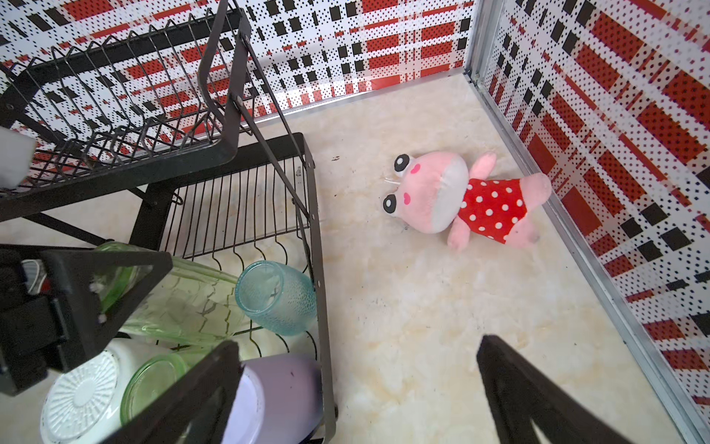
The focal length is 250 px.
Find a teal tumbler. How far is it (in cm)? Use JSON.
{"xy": [274, 293], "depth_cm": 26.1}
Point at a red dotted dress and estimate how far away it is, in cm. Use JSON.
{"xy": [494, 208], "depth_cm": 32.4}
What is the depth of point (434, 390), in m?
0.296
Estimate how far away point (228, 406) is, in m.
0.088
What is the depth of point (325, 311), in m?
0.328
